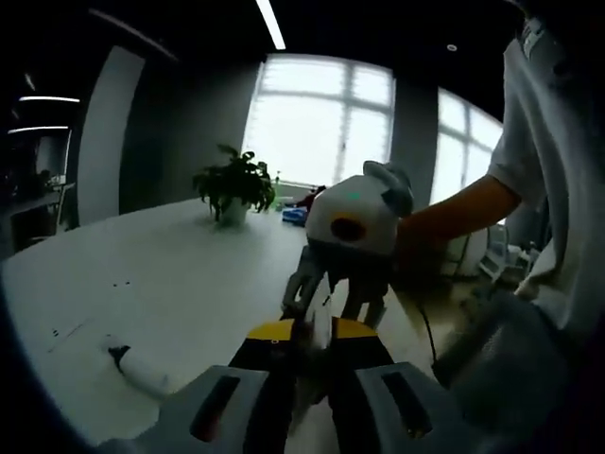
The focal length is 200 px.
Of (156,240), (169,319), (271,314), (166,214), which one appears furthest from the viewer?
(166,214)

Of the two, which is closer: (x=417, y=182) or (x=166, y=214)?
(x=166, y=214)

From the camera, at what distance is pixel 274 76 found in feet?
6.704

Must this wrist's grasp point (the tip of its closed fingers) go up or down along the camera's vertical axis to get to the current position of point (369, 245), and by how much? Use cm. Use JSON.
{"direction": "up", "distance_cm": 3.6}

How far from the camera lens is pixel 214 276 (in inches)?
16.54

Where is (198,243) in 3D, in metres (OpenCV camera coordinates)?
(-0.352, 0.056, 0.587)

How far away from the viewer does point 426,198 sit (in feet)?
7.221

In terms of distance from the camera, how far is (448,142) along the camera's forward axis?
2.033m

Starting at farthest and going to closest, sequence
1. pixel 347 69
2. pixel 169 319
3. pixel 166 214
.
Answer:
pixel 347 69 → pixel 166 214 → pixel 169 319

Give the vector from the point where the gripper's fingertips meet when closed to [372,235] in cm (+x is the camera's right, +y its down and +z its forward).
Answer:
(5.2, -4.3, 1.9)

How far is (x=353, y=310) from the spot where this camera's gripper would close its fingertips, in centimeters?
7.0

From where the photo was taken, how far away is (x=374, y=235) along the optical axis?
0.144 meters

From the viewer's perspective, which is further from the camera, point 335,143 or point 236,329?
point 335,143

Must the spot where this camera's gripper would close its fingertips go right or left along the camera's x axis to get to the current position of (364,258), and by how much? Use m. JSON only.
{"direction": "right", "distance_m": 0.051}

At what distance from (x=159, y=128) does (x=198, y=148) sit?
907 mm

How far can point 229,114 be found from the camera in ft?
6.973

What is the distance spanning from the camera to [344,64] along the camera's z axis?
76.54 inches

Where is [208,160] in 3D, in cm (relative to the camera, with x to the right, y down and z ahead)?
(-125.9, -84.7, 224.9)

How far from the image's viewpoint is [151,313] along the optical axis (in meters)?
0.245

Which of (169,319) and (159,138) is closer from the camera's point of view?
(169,319)

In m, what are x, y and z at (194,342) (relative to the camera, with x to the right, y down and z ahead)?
(-0.167, 0.173, 0.225)

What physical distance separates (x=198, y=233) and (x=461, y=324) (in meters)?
2.199

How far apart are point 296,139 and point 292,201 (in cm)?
106.1

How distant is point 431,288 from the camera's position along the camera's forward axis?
201.1cm

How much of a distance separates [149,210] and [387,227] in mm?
1197

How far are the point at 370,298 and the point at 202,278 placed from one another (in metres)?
0.379

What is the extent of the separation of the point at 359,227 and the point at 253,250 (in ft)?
1.734
